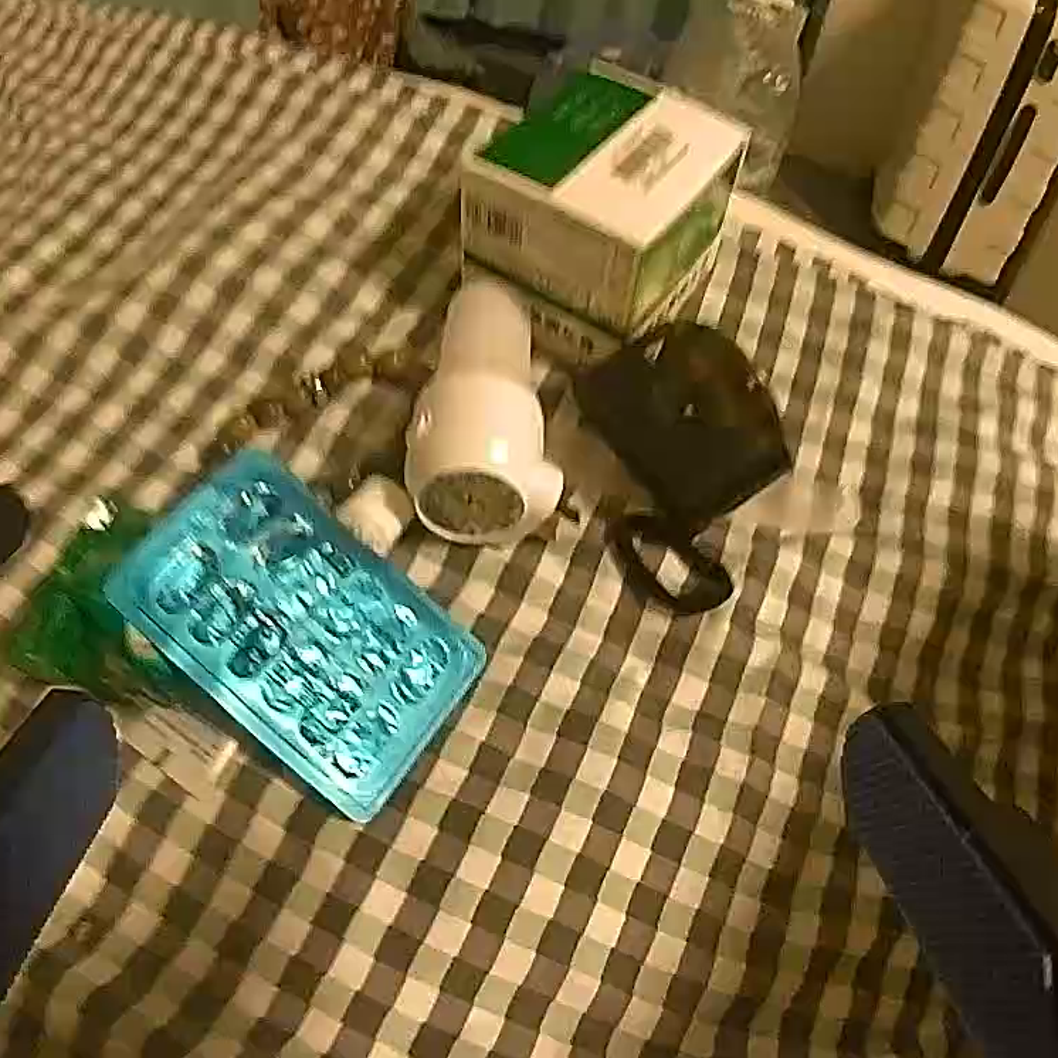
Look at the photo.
Query: Suppose each object is pasted where the other one was. Is the white hair dryer now to the right or left of the green wrapper?
Result: left
Query: Copying the photo's arrangement of the black pouch and the white hair dryer onto a shelf, which side would the white hair dryer occupy, right or left?
Result: left
Query: If a curtain were drawn across the photo starting from the left edge, would the green wrapper be hidden before the centre is?
Result: yes
